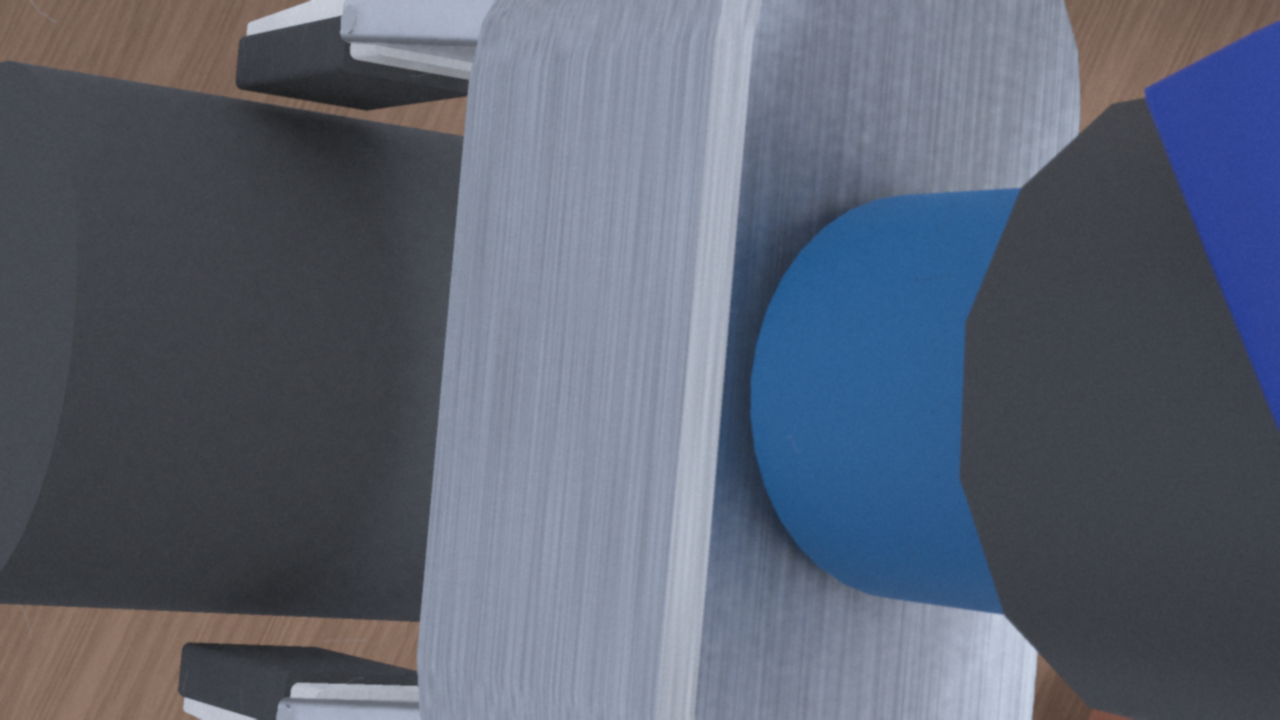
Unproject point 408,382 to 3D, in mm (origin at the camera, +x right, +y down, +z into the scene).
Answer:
(-37, 4, 413)

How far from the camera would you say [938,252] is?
10.40 inches

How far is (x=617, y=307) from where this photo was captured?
29.6cm

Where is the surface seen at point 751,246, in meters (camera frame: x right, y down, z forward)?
(0.012, -0.013, 0.285)

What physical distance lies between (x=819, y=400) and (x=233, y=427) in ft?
0.498

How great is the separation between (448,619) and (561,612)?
2.7 cm

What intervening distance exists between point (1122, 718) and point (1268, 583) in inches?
20.36

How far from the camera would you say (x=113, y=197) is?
1.281 feet

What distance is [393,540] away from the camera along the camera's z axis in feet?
1.391

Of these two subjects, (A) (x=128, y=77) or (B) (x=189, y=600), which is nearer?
(B) (x=189, y=600)

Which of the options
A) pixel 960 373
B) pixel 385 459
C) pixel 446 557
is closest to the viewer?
pixel 960 373

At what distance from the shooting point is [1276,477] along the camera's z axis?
20.6cm

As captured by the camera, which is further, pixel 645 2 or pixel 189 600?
pixel 189 600

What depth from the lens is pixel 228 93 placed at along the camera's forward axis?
0.760m

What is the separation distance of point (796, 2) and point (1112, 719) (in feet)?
1.560

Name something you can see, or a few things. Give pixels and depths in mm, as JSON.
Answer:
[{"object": "mug", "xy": [217, 350], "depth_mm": 395}]

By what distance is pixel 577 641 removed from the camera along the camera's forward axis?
29.7cm

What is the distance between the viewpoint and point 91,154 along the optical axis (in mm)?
393
